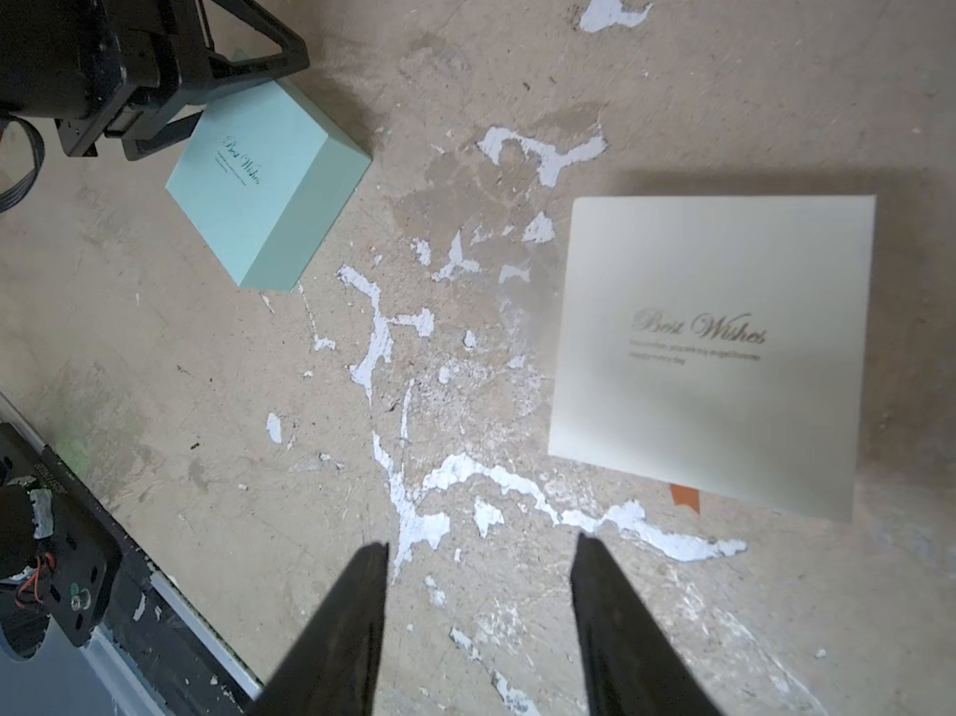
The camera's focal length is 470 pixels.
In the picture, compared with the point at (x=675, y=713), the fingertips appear higher.
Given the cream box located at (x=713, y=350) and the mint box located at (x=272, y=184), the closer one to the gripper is the cream box.
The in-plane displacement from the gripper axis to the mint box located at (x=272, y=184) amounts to 11.1 cm to the left and 2.9 cm up.
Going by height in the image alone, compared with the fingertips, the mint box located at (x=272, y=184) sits higher.
